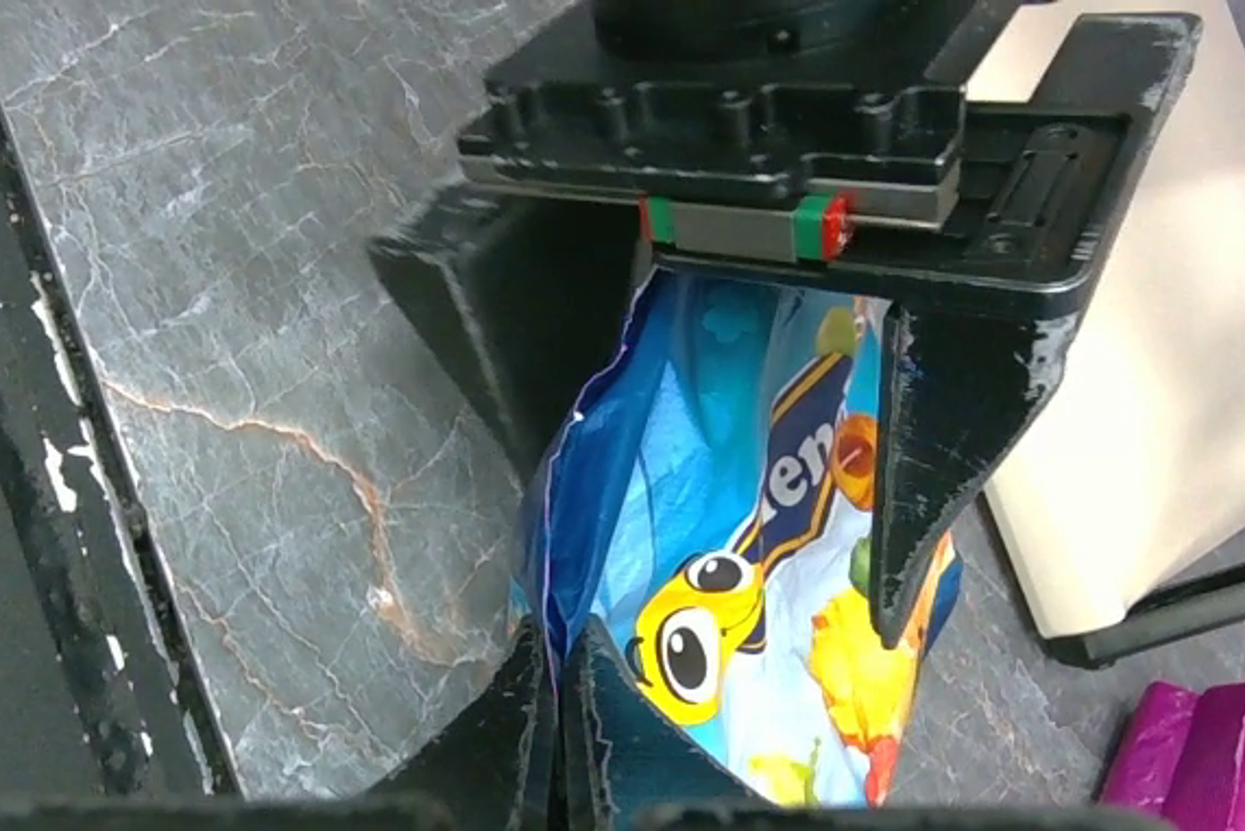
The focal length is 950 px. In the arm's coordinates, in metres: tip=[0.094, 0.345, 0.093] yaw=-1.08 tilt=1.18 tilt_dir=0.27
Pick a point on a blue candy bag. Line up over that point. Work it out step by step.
Blue candy bag: pixel (696, 524)
Where the gripper would land: (401, 671)
Gap right in the image: about 0.018 m
Gap up in the image: about 0.017 m
Image right, in the arm's axes = (cos(yaw), sin(yaw)) = (cos(-1.08), sin(-1.08)) = (0.471, -0.882)
Image up, in the arm's axes = (-sin(yaw), cos(yaw)) = (0.882, 0.471)
Move = gap right * image right + gap up * image up = 0.018 * (0.471, -0.882) + 0.017 * (0.882, 0.471) = (0.023, -0.008) m
Target = tip + move = (0.094, 0.345) + (0.023, -0.008) = (0.117, 0.337) m
Distance to move = sqrt(0.023^2 + (-0.008)^2) = 0.024 m
Already lined up (within 0.02 m)? 0.024 >= 0.02, so no
